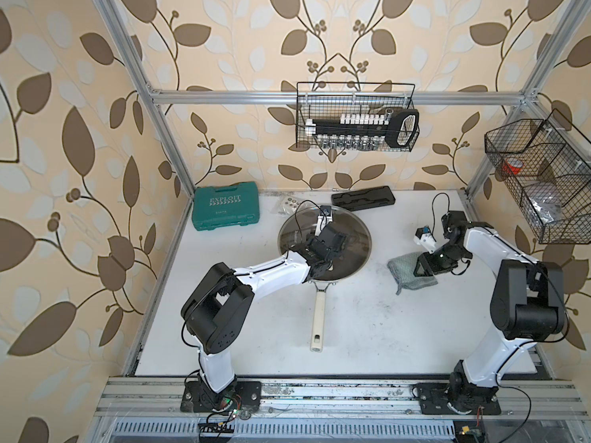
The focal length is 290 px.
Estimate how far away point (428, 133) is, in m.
1.054
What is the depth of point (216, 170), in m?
1.186
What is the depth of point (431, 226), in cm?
88.7
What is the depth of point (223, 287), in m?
0.522
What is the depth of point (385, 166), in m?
1.172
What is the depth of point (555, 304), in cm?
47.3
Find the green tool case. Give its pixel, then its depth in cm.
(237, 202), 112.5 cm
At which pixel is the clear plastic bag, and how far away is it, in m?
(548, 208), 0.737 m
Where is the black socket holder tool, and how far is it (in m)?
(396, 128), 0.851 m
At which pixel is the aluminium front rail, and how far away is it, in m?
(123, 397), 0.765 m
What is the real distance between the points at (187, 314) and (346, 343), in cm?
50.4
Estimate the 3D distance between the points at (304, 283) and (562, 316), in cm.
46.9
